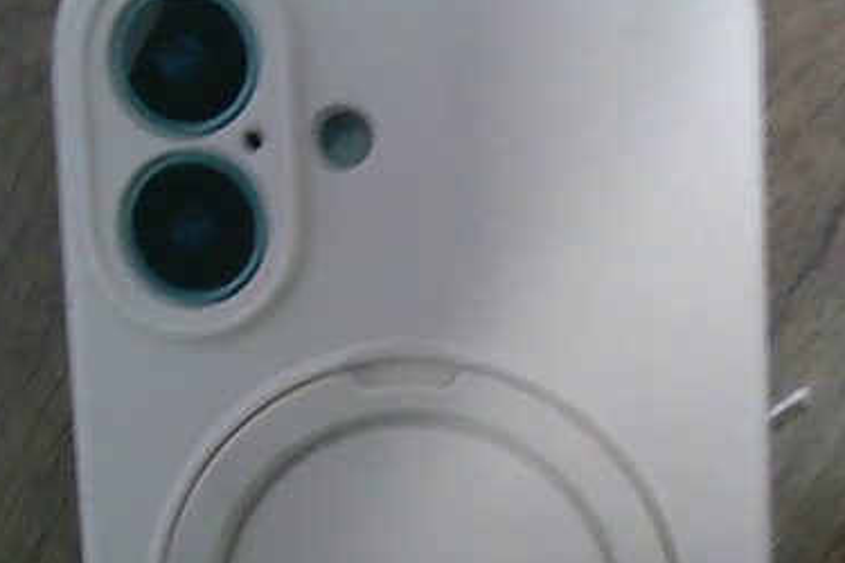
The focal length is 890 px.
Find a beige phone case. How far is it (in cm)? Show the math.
Location: (415, 413)
Edges: (77, 443), (768, 403)
Apparent span = sqrt((768 - 77)^2 + (443 - 403)^2) = 692 px
Real span ≈ 7.5 cm
Depth = focal length * real span / apparent span = 890 * 7.5 / 692 = 9.6 cm
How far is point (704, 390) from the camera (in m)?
0.092
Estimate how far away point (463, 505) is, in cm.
9.4
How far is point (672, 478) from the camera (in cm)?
9.3
